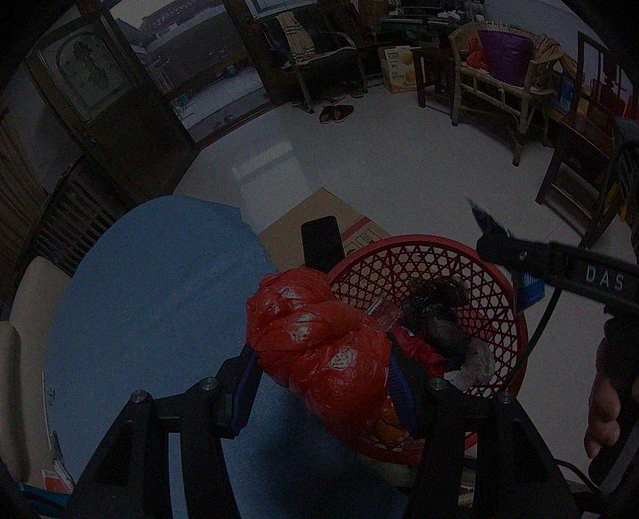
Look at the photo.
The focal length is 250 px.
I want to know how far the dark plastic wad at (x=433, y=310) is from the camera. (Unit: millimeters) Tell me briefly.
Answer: Maybe 254 millimetres.
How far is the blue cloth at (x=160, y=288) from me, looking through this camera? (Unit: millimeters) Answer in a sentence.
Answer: The depth is 275 millimetres.
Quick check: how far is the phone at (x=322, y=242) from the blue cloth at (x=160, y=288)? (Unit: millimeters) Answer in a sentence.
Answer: My estimate is 290 millimetres.
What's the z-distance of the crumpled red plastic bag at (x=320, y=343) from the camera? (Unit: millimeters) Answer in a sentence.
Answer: I'd say 89 millimetres.
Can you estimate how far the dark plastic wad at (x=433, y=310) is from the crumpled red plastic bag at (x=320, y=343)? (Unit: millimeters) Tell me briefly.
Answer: 211 millimetres or so.
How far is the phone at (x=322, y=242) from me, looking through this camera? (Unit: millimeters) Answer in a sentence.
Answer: The depth is 453 millimetres.
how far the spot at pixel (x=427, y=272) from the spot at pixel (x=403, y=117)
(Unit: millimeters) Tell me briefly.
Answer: Best guess: 1554 millimetres.
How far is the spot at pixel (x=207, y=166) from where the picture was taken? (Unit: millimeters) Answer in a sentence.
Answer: The camera is 1769 millimetres from the spot at pixel (x=207, y=166).
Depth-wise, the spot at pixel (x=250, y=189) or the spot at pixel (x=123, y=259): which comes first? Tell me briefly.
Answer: the spot at pixel (x=123, y=259)
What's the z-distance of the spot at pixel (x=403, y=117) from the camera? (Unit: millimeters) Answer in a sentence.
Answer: The camera is 1348 millimetres from the spot at pixel (x=403, y=117).
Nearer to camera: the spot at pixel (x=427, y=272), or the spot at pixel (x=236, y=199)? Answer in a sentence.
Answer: It's the spot at pixel (x=427, y=272).
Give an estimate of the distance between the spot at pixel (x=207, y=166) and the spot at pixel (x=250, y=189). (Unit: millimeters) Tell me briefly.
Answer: About 766 millimetres, straight-line.
